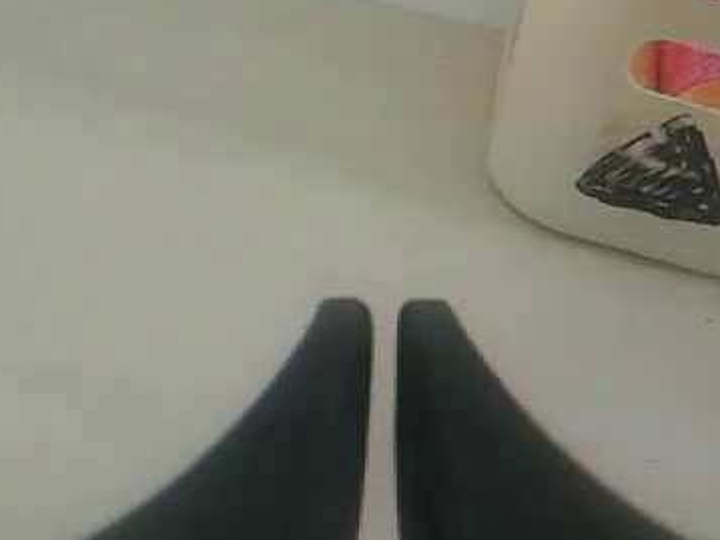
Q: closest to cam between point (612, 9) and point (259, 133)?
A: Point (612, 9).
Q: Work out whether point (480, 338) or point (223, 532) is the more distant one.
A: Point (480, 338).
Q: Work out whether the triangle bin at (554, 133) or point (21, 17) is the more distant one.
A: Point (21, 17).
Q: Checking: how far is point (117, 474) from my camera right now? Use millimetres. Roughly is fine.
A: 329 millimetres.
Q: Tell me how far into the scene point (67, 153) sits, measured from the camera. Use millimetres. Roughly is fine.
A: 456 millimetres.
